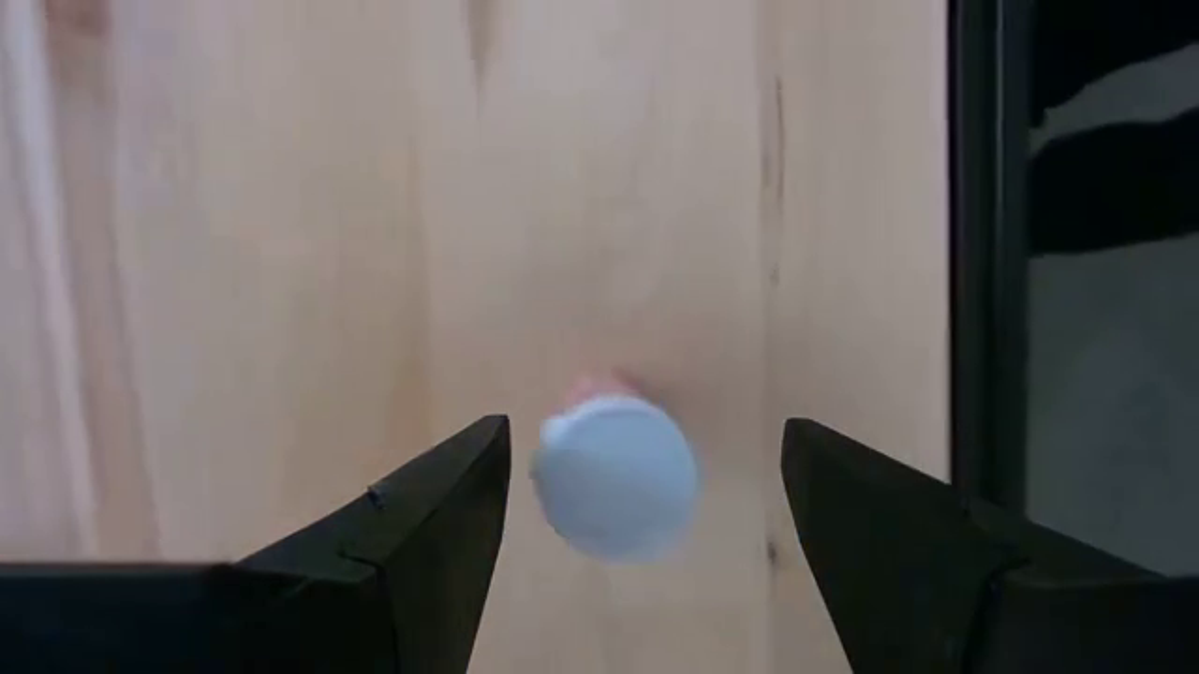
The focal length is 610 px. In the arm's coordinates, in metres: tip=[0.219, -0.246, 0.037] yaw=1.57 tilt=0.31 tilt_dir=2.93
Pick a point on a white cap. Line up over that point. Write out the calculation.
White cap: pixel (615, 480)
Spot straight below the gripper: (659, 447)
Gap right in the picture ≈ -0.009 m
Gap up in the picture ≈ -0.003 m
Picture right, in the arm's axes = (cos(yaw), sin(yaw)) = (cos(1.57), sin(1.57)) = (0.001, 1.000)
Picture up, in the arm's axes = (-sin(yaw), cos(yaw)) = (-1.000, 0.001)
Move = gap right · picture right + gap up · picture up = -0.009 · (0.001, 1.000) + (-0.003) · (-1.000, 0.001) = (0.003, -0.009) m
Target = tip + move = (0.219, -0.246) + (0.003, -0.009) = (0.222, -0.255) m
Distance to move = √(0.003² + (-0.009)²) = 0.009 m
Lined up before the move (within 0.02 m)? 0.009 < 0.02, so yes
